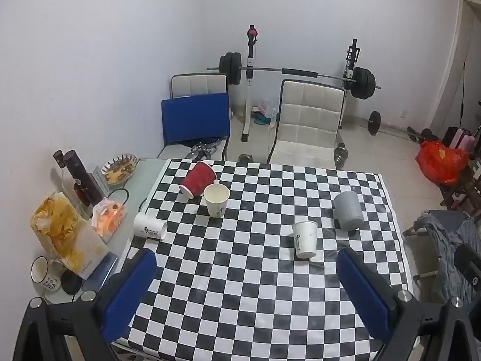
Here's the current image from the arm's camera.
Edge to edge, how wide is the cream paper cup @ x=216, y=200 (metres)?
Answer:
About 0.074 metres, judging by the image.
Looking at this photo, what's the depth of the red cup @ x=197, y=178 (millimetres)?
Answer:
It's 727 millimetres away.
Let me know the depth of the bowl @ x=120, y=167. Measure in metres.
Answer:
The camera is 0.855 metres from the bowl @ x=120, y=167.
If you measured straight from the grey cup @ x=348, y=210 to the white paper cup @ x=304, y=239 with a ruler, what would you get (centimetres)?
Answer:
I get 17.7 centimetres.
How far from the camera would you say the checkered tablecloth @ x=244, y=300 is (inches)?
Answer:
Somewhere near 20.5 inches.
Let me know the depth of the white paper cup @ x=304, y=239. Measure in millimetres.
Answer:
It's about 582 millimetres away.
